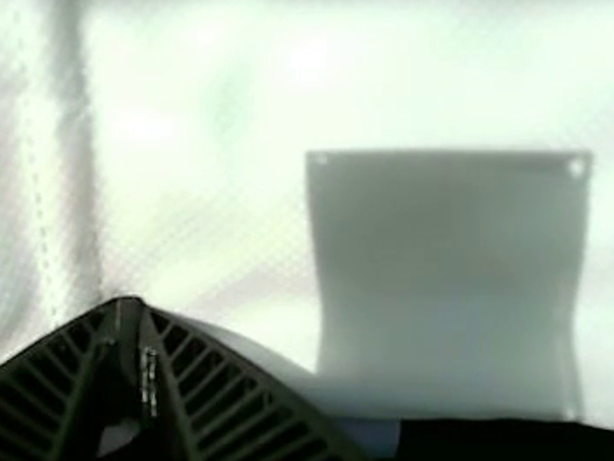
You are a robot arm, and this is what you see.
Input: How far into the scene is the white shirt at column 355, row 37, counting from the camera, in cm?
Output: approximately 12 cm
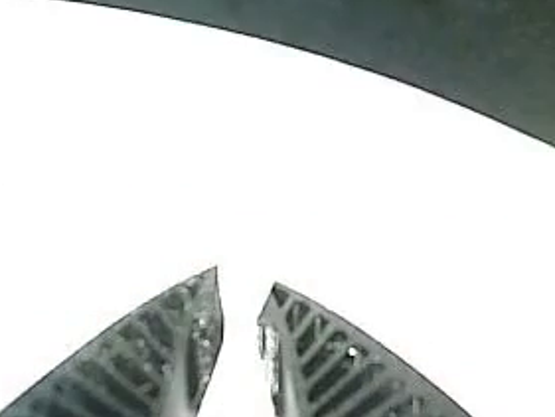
Input: How far into the scene is the spot at column 180, row 382, counting from the camera, in cm?
Output: approximately 11 cm
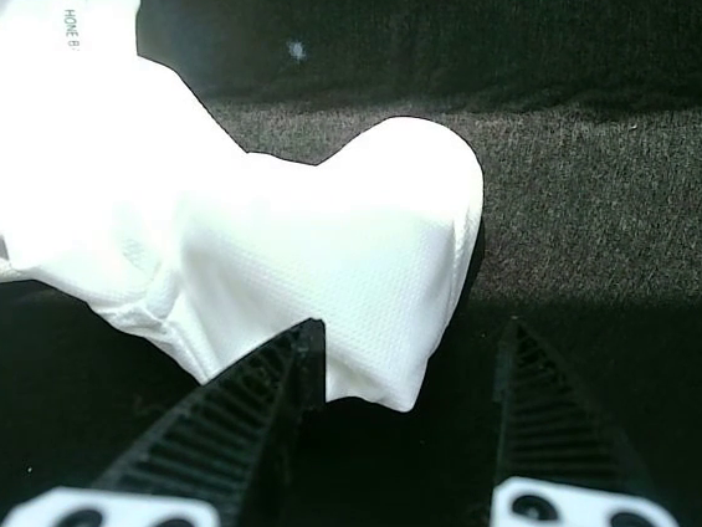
Input: How far into the scene is the white shirt at column 313, row 250, counting from the camera, in cm?
Output: approximately 16 cm
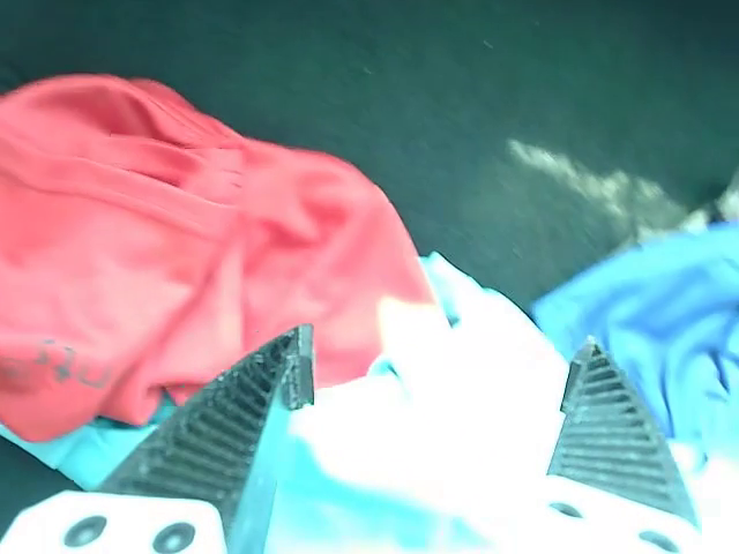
Input: How far into the scene is the blue shirt at column 658, row 312, counting from the camera, in cm?
Output: approximately 26 cm
